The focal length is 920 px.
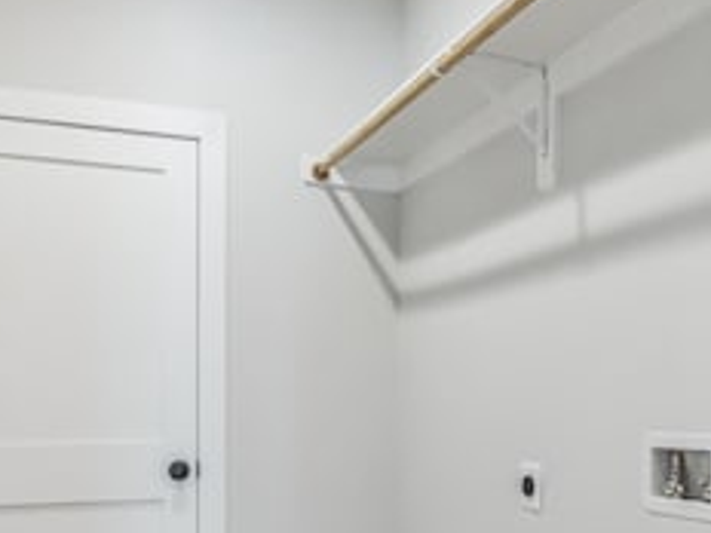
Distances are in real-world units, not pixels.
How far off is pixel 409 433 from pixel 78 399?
1.06 meters

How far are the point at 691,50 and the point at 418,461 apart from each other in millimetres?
1656

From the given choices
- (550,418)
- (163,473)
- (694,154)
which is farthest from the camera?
(163,473)

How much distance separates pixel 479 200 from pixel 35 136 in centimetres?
138

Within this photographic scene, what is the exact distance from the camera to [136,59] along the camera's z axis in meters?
3.17

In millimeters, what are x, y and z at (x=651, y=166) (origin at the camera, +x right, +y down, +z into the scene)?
(625, -205, 1920)

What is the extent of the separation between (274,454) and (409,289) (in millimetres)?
727

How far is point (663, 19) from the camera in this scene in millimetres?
1895

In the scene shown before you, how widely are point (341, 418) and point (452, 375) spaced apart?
55 centimetres

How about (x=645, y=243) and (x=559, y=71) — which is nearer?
(x=645, y=243)

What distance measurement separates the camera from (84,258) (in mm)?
3020

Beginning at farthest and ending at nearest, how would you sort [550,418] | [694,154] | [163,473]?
[163,473], [550,418], [694,154]

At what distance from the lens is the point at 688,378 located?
175 cm

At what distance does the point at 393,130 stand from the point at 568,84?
27.9 inches

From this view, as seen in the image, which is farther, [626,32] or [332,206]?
[332,206]

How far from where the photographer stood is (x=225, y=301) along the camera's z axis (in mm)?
3112

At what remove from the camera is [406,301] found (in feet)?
10.5

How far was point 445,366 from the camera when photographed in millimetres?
2840

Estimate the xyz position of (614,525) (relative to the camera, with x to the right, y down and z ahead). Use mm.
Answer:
(576, 573, 1926)

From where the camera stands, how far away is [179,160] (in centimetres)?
313

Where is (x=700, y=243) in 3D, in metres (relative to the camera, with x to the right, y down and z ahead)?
(0.68, -0.04, 1.75)

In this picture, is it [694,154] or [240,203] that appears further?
[240,203]

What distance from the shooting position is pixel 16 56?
10.1ft
